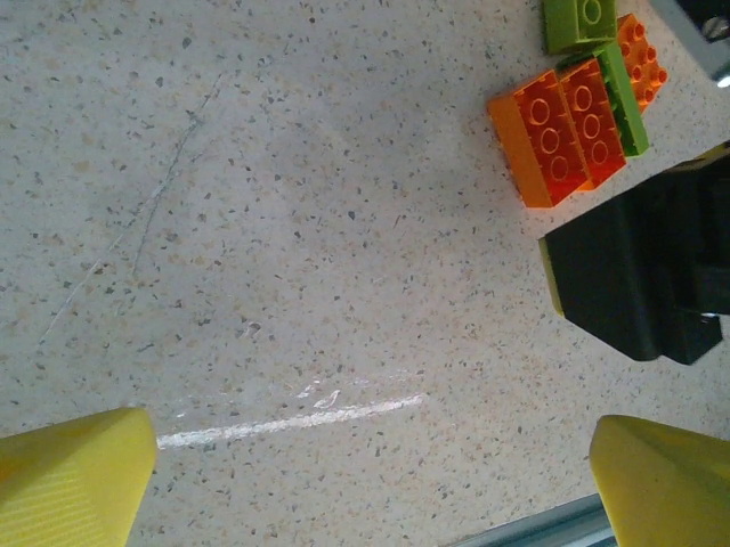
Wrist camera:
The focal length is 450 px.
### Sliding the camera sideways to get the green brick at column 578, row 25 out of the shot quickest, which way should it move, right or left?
left

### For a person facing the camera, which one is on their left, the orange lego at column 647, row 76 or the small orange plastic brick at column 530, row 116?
the orange lego

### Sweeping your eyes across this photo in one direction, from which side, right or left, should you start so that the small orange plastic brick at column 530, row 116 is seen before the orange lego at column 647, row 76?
left

